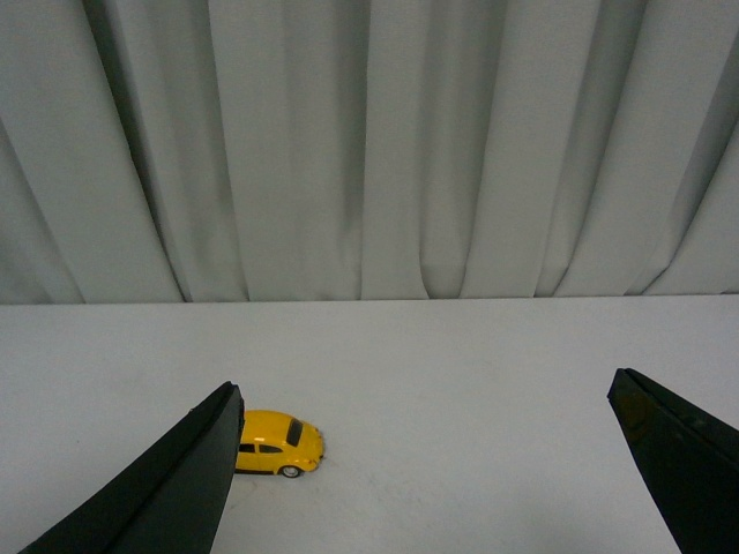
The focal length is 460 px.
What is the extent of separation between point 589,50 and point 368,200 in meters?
0.244

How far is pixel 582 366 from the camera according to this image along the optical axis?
49.0 cm

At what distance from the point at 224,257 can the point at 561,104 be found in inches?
15.83

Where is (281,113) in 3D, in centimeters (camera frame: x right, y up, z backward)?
(-8.4, 16.1, -43.6)

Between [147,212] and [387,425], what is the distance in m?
0.355

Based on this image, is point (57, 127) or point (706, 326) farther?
point (706, 326)

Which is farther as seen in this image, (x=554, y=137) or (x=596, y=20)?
(x=554, y=137)

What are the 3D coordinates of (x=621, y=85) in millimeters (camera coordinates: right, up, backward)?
(241, 188, -436)

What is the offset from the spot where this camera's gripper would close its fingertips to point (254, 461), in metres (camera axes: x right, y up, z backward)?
(-0.099, -0.119, -0.263)

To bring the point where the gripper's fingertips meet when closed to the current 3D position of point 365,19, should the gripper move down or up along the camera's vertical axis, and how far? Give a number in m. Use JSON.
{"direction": "up", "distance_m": 0.259}

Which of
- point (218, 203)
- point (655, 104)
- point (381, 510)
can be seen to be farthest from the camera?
point (218, 203)

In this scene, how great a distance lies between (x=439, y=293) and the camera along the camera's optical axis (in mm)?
595

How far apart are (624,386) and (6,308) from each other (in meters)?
0.725

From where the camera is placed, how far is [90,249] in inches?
21.37

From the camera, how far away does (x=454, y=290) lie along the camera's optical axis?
0.591m

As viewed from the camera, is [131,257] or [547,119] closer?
[547,119]

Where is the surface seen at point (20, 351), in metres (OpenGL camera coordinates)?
(-0.398, -0.078, -0.518)

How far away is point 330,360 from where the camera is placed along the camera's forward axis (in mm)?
502

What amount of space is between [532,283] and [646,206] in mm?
150

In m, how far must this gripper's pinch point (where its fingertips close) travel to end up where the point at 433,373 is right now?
0.394

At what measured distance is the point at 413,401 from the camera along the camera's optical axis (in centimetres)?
45.1

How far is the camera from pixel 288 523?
344 mm

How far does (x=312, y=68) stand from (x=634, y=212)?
36.9cm

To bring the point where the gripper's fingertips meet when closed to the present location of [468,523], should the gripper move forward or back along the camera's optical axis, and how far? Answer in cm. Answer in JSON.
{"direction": "forward", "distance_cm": 24.1}

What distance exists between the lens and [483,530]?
337 millimetres

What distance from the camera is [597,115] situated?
1.488 feet

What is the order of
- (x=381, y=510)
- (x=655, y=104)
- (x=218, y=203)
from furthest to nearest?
(x=218, y=203)
(x=655, y=104)
(x=381, y=510)
